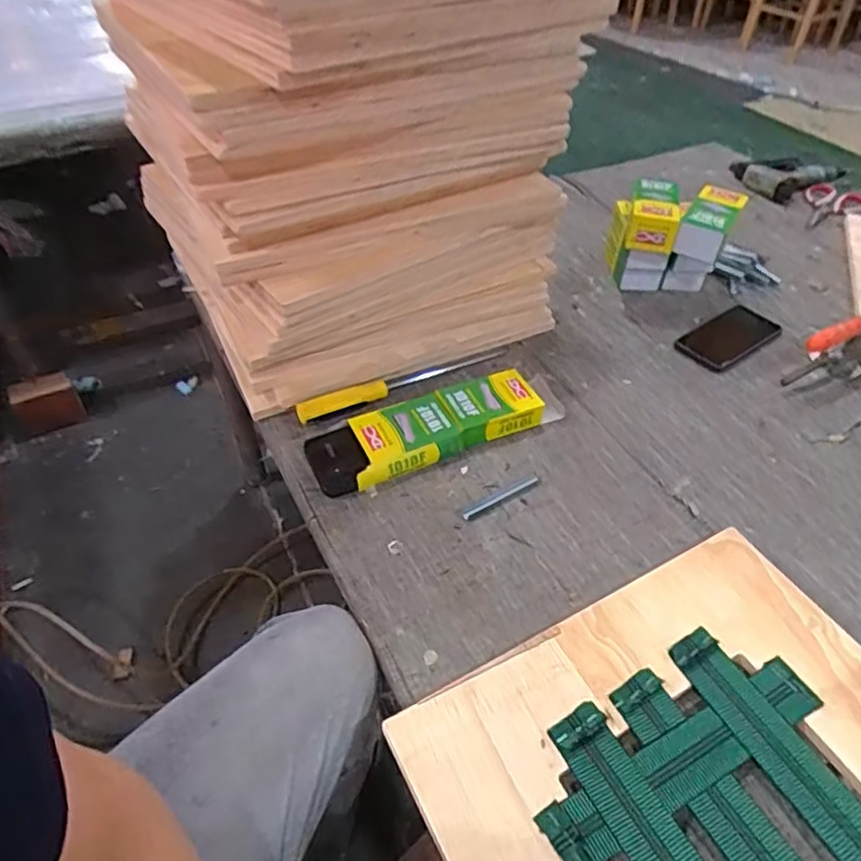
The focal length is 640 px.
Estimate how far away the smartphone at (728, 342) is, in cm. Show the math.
Edge pixels: (674, 346), (781, 328)
Real size parallel to the image plane ≈ 15.5 cm
Size in the image = sqrt((781 - 674)^2 + (346 - 328)^2) = 109 px
Depth = focal length * real size / size in the image = 640 * 15.5 / 109 = 91.0 cm
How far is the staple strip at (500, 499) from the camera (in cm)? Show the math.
Edge pixels: (462, 518), (539, 478)
Real size parallel to the image plane ≈ 9.4 cm
Size in the image = sqrt((539 - 462)^2 + (518 - 478)^2) = 87 px
Depth = focal length * real size / size in the image = 640 * 9.4 / 87 = 69.1 cm
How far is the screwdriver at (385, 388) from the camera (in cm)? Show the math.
Edge pixels: (296, 415), (504, 351)
Real size parallel to the image plane ≈ 27.6 cm
Size in the image = sqrt((504 - 296)^2 + (415 - 351)^2) = 218 px
Depth = focal length * real size / size in the image = 640 * 27.6 / 218 = 81.0 cm
